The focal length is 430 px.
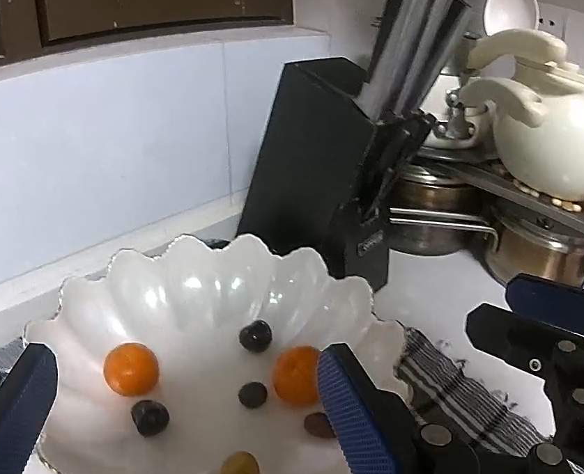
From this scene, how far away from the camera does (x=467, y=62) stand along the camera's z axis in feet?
1.379

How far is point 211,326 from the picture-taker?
1.265 ft

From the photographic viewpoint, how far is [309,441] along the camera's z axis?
287 mm

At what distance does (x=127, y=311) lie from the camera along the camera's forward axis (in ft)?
1.191

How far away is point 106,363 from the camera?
0.977 feet

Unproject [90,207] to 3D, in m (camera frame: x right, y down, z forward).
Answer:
(-0.195, -0.030, 0.383)

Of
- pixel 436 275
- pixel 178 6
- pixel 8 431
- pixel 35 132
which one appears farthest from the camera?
pixel 436 275

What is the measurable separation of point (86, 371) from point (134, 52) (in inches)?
11.51

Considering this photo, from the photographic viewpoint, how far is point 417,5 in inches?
10.06

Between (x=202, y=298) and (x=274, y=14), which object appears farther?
(x=274, y=14)

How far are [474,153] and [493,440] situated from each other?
1.028 ft

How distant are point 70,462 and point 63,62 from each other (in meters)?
0.325

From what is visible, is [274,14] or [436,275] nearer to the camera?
[436,275]

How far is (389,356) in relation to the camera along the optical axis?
0.304 m

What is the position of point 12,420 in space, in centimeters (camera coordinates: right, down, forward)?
(-5.7, 4.0, 7.1)

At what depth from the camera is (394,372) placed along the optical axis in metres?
0.289

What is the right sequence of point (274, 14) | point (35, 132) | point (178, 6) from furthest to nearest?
point (274, 14)
point (178, 6)
point (35, 132)

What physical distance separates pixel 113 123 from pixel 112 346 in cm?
20.8

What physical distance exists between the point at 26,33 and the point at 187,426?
387 mm

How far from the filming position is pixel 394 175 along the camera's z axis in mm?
377

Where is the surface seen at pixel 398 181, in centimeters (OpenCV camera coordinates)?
(12.7, -6.3, 48.8)

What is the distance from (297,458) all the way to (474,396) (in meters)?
0.170

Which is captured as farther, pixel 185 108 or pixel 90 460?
pixel 185 108
